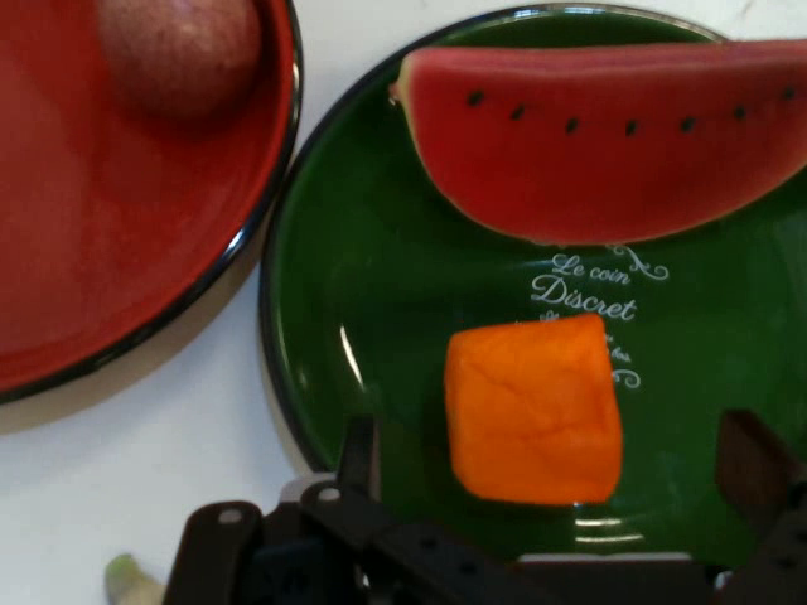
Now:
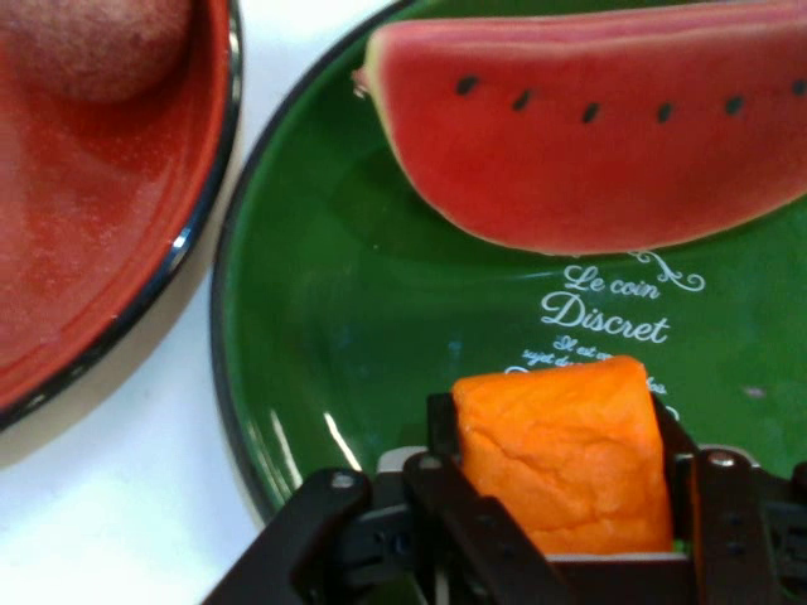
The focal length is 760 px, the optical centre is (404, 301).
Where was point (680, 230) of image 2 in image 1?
[647, 228]
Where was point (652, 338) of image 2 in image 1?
[622, 316]
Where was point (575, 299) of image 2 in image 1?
[559, 281]
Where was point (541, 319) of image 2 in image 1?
[530, 296]
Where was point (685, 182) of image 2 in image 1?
[648, 186]
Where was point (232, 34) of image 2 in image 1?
[295, 65]
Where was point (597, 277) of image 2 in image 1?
[578, 264]
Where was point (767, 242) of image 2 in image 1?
[721, 244]
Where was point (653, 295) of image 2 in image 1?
[625, 281]
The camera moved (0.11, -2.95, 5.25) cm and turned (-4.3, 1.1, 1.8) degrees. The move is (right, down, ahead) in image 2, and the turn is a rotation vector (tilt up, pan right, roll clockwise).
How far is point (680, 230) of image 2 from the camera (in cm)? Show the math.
Same point in image 1: (647, 228)
Lens distortion: small
With the camera's turn undone = (647, 228) rotated by (4.3, -1.1, -1.8) degrees = (630, 163)
Parallax in y = 163 - 230 = -67 px
Pixels from centre = 163 - 301 = -138 px
Depth = (focal length * move down - pixels from centre * move ahead) / parallax = (760 * (-2.95) - (-138) * 5.25) / (-67) = (-2242 - (-724.5)) / (-67) = -1517.5 / (-67) = 22.6 cm
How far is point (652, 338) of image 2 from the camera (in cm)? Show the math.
Same point in image 1: (622, 316)
Lens distortion: small
With the camera's turn undone = (622, 316) rotated by (4.3, -1.1, -1.8) degrees = (606, 252)
Parallax in y = 252 - 338 = -86 px
Pixels from centre = 252 - 301 = -49 px
Depth = (focal length * move down - pixels from centre * move ahead) / parallax = (760 * (-2.95) - (-49) * 5.25) / (-86) = (-2242 - (-257.25)) / (-86) = -1984.75 / (-86) = 23.1 cm
